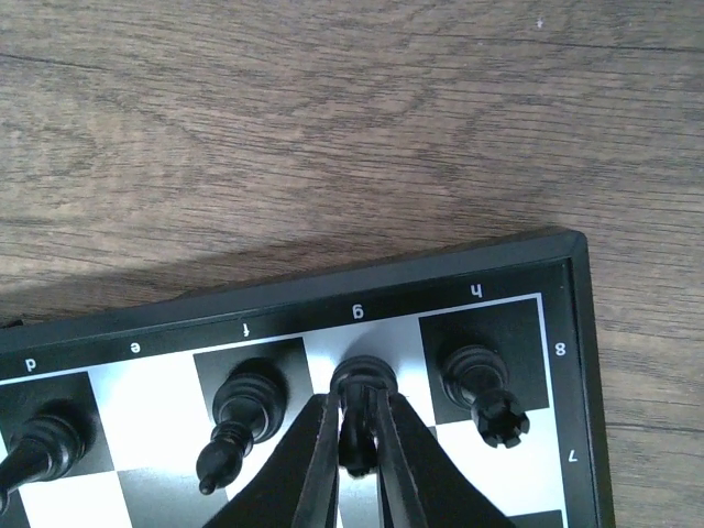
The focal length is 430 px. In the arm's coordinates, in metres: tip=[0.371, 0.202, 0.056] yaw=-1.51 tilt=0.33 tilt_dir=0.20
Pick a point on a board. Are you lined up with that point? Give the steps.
Board: at (275, 303)
Where the gripper would land: (357, 418)
Gap right in the picture: about -0.024 m
Gap up in the picture: about 0.020 m
Picture right, in the arm's axes = (cos(yaw), sin(yaw)) = (cos(-1.51), sin(-1.51)) = (0.061, -0.998)
Picture up, in the arm's axes = (-sin(yaw), cos(yaw)) = (0.998, 0.061)
Move = gap right * picture right + gap up * picture up = -0.024 * (0.061, -0.998) + 0.020 * (0.998, 0.061) = (0.018, 0.025) m
Target = tip + move = (0.371, 0.202) + (0.018, 0.025) = (0.389, 0.227) m
Length of the move = sqrt(0.018^2 + 0.025^2) = 0.031 m
Lined up (within 0.02 m)? 0.031 >= 0.02, so no
